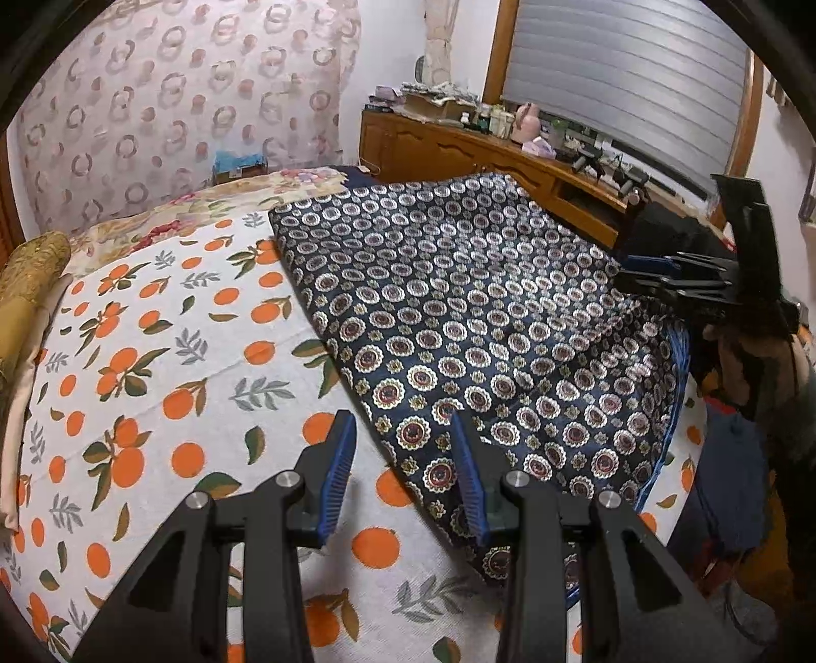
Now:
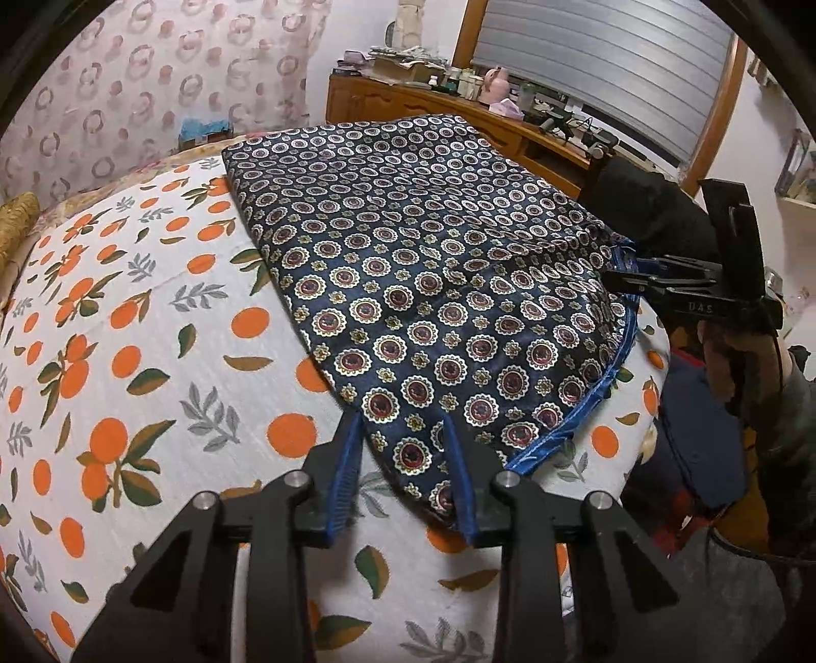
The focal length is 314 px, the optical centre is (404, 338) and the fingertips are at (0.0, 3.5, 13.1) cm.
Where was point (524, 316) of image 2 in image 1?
[588, 424]
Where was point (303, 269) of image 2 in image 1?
[379, 372]
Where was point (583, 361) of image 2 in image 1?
[637, 464]
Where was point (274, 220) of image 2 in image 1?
[338, 310]
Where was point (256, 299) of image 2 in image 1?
[326, 402]
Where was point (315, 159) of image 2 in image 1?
[370, 229]
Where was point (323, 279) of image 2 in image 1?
[401, 381]
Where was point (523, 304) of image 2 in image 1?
[587, 410]
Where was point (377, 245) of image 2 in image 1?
[449, 345]
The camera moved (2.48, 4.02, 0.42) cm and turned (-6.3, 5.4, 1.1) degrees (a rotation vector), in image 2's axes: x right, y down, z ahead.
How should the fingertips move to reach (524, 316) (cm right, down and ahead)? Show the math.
Match in image 1: (588, 424)
Lens distortion: too large to triangulate
Estimated depth ~ 16.2 cm
Right of the camera ~ 6.5 cm
Down from the camera ~ -1.2 cm
Offset = (right, down, depth) - fingertips = (6.5, -1.2, 16.2) - (0.0, 3.5, 13.1) = (6.5, -4.7, 3.1) cm
Would closing now pinch that exact spot? no
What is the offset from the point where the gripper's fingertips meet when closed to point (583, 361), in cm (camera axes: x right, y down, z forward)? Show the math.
Match in image 1: (637, 464)
Lens distortion: too large to triangulate
Estimated depth ~ 14.7 cm
Right of the camera ~ 9.5 cm
Down from the camera ~ 1.2 cm
Offset = (right, down, depth) - fingertips = (9.5, 1.2, 14.7) - (0.0, 3.5, 13.1) = (9.5, -2.3, 1.6) cm
Would closing now pinch that exact spot? no
